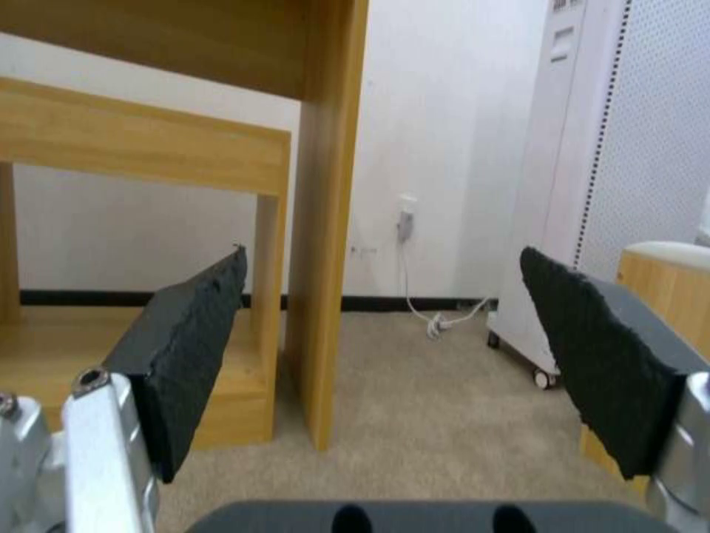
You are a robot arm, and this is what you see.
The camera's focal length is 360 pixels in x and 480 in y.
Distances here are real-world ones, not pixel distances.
**Question:** Please compute the straight-line distance between pixel (643, 48) and pixel (384, 235).
**Answer:** 926 millimeters

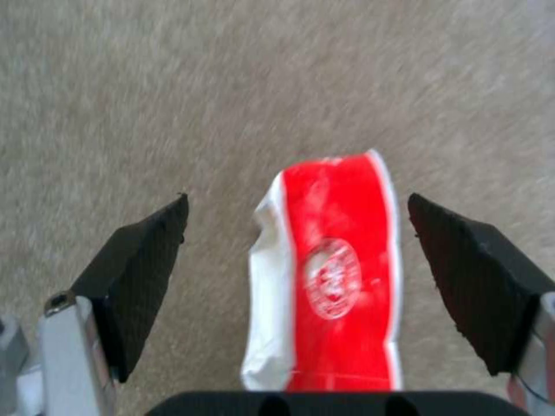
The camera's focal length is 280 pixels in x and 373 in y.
**Question:** Please compute the straight-line distance between pixel (76, 141) and pixel (225, 114).
**Answer:** 126 millimeters

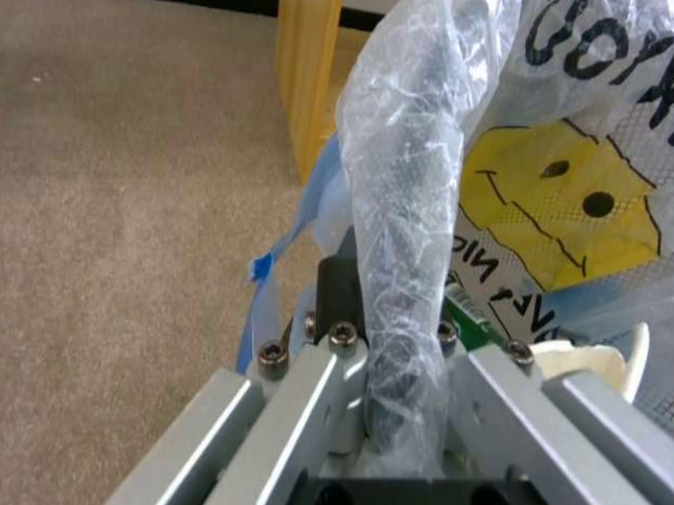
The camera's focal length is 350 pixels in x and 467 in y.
**Question:** Please compute the straight-line distance between pixel (263, 59) and pixel (48, 121).
**Answer:** 487 millimeters

